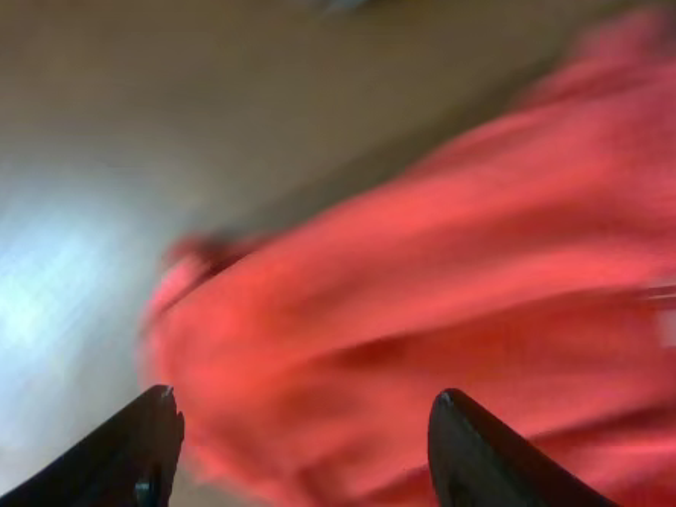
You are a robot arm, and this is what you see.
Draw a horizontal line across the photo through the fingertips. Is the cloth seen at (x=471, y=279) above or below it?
above
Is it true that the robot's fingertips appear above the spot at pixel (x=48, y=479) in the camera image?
yes
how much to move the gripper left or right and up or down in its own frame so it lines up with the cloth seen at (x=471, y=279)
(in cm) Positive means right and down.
(+7.6, +4.3)
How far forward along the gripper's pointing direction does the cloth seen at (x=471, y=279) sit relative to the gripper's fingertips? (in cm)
12.6
